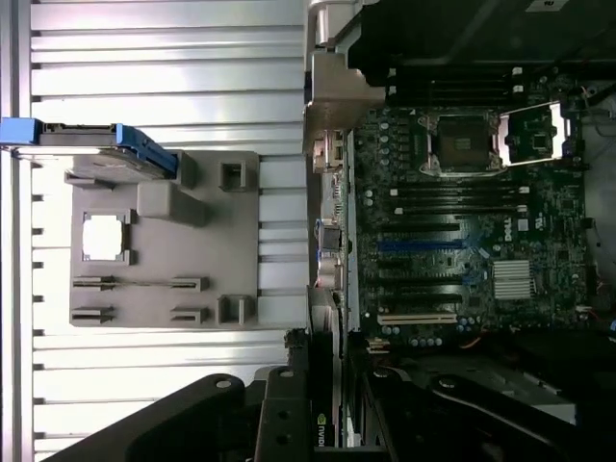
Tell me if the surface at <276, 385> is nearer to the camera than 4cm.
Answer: no
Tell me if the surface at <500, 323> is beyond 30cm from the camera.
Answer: yes
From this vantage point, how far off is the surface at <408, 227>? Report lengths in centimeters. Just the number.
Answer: 43.1
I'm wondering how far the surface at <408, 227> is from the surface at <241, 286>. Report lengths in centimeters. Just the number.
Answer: 20.4
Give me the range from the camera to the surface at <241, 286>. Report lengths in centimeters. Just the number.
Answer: 44.2
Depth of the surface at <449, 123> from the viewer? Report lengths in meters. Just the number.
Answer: 0.435
